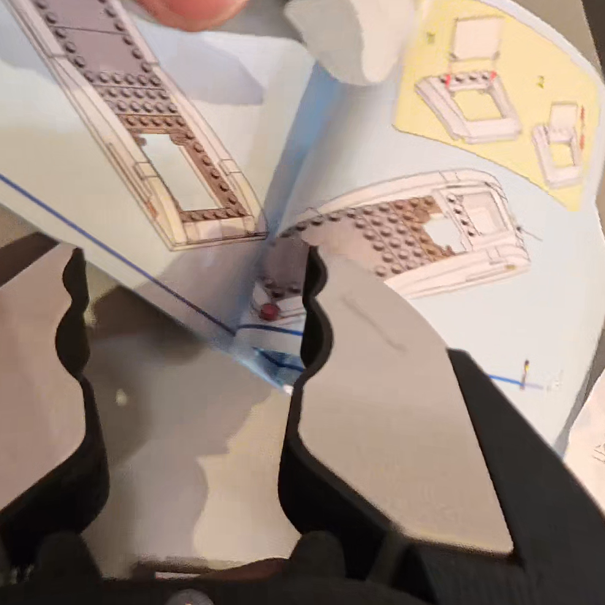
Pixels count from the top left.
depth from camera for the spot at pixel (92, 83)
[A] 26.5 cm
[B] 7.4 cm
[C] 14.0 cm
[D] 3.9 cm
C
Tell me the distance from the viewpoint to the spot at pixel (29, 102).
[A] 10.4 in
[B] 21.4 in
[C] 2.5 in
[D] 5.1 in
D
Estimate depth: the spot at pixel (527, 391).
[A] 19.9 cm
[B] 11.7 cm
A
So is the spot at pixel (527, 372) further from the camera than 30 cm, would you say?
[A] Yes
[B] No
B
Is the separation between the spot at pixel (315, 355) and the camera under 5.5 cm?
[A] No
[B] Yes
A
